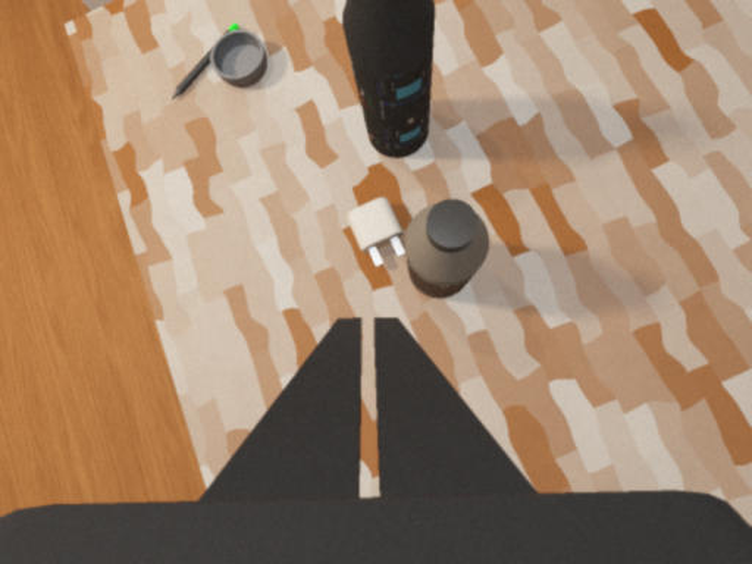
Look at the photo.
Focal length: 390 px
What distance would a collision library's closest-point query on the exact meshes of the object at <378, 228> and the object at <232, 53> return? 182 mm
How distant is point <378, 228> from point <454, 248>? 131 mm
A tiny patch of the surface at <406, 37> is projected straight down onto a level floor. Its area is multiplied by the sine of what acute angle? 24 degrees
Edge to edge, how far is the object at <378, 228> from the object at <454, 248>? 5 mm
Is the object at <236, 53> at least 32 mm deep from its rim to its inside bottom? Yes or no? no
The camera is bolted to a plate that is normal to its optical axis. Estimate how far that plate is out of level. 11 degrees
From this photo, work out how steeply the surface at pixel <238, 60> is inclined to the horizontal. 0 degrees
